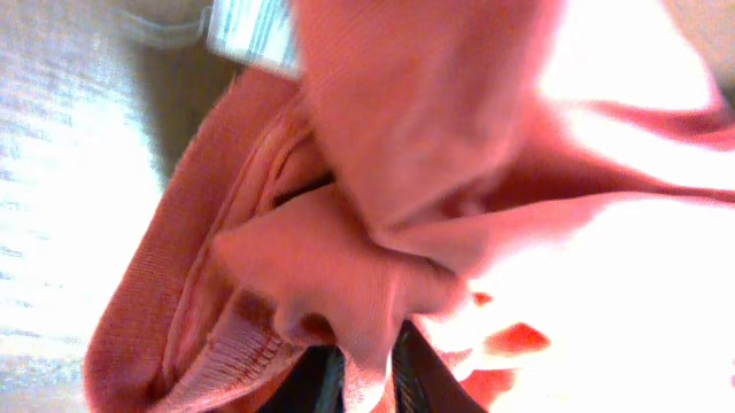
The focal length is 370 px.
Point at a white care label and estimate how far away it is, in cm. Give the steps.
Position in the image: (250, 29)
Endpoints: (208, 39), (294, 39)
Span in the image = 294 - 208 = 86 px
True span: about 2.0 cm
Distance = focal length * true span / span in the image = 370 * 2.0 / 86 = 8.6 cm
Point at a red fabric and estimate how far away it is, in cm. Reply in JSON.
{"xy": [517, 126], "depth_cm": 10.8}
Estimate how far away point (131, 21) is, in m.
0.08
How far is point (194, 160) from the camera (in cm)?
9.4
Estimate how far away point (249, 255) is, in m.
0.09
